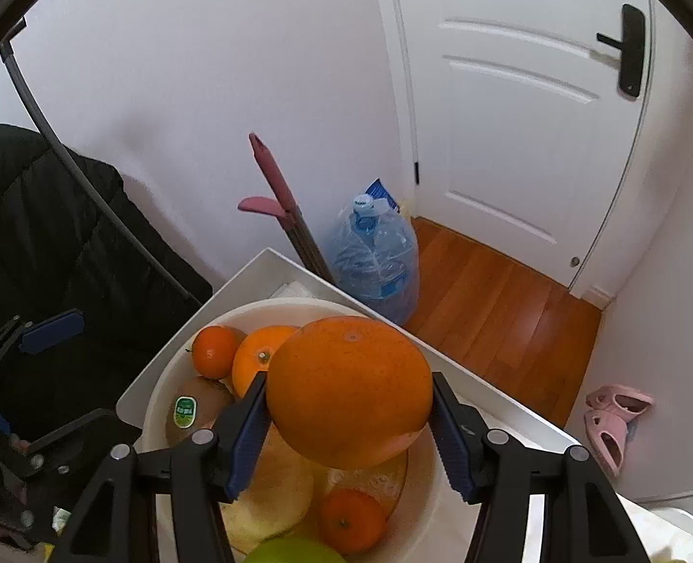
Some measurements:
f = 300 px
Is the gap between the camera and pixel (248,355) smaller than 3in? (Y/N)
N

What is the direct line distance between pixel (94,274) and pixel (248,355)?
The distance separating pixel (94,274) and pixel (248,355) is roughly 14.2in.

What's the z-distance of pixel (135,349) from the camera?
The camera is separated from pixel (135,349) by 15.0in.

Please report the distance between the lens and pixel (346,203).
Pixel (346,203) is at a depth of 39.7in.

